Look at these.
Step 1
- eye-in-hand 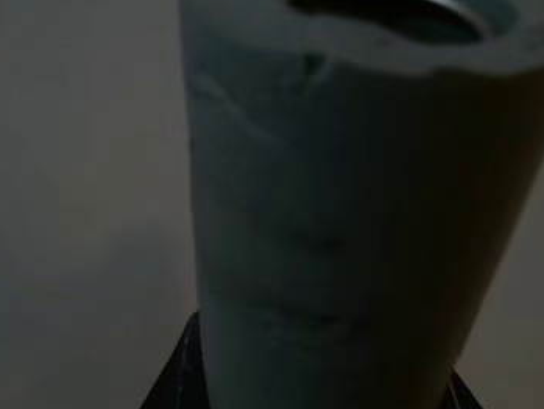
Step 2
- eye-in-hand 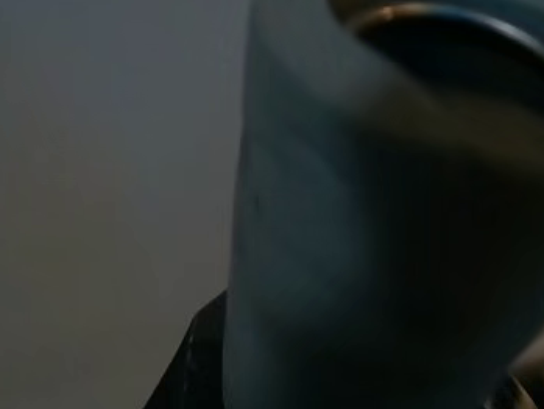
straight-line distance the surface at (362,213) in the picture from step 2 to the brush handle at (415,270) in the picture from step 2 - 0.7 centimeters.
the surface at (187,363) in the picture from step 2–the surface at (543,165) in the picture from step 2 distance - 4.4 centimeters.
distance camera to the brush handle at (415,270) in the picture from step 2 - 5.1 centimeters.
